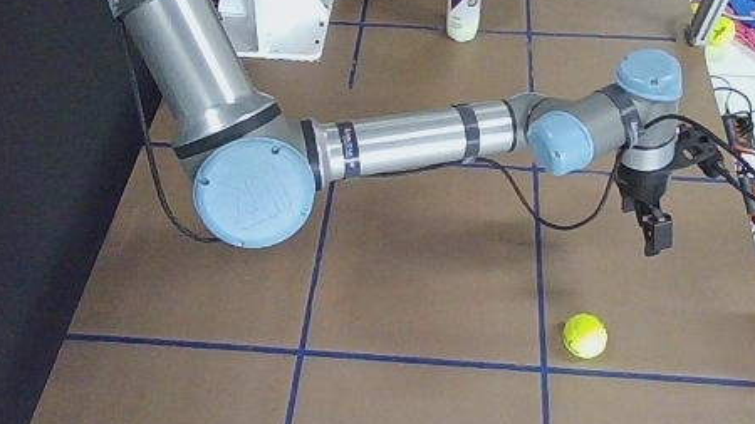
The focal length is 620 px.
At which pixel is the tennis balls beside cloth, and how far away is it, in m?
(723, 31), 1.551 m
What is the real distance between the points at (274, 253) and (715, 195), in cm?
84.6
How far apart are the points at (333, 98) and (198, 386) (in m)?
0.646
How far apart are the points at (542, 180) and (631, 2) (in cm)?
59.7
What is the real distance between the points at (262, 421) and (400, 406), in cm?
21.4
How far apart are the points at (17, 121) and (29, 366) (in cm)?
44.0
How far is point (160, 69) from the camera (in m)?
0.598
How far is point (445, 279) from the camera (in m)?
1.094
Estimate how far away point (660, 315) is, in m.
1.058
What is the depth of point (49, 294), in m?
1.142
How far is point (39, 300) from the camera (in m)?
1.117
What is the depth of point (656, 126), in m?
0.759
